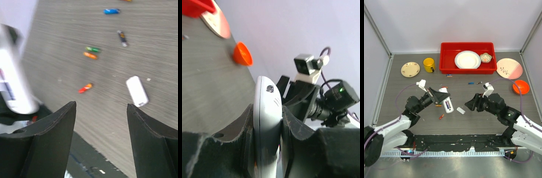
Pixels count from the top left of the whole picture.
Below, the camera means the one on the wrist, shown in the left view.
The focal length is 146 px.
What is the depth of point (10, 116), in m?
0.414
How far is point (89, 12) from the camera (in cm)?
39.9
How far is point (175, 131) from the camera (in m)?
0.078
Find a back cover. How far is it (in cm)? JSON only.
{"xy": [137, 91], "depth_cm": 28.4}
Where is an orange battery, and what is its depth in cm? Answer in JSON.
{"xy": [90, 55], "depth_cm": 36.3}
